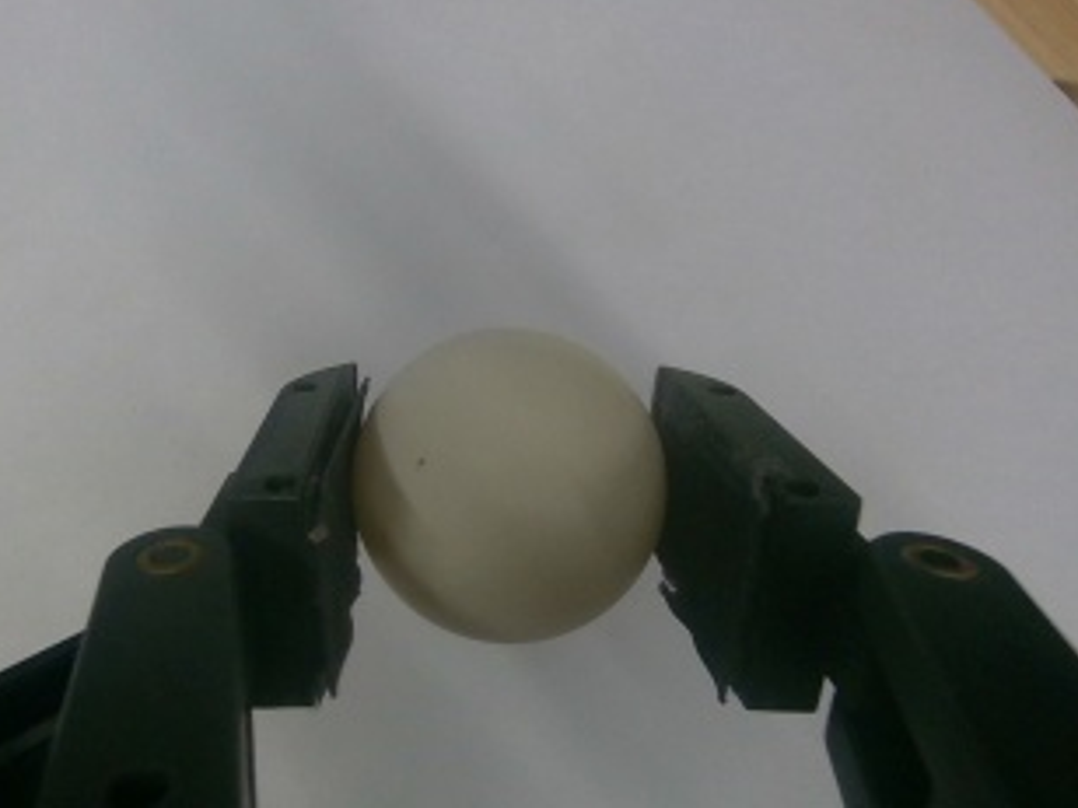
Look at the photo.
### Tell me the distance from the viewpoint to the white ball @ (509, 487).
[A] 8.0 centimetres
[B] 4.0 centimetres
[A]

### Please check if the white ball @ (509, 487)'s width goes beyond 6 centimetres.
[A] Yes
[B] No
[B]

